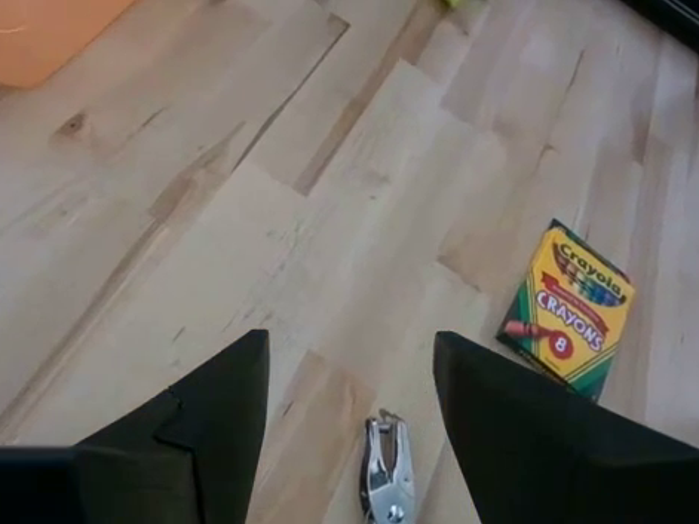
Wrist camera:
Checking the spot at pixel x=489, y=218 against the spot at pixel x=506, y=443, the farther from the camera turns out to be the spot at pixel x=489, y=218.
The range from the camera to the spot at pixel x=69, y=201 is 9.1 inches.
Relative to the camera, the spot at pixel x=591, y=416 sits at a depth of 2.7 inches.
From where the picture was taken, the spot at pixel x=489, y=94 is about 15.5 inches away.
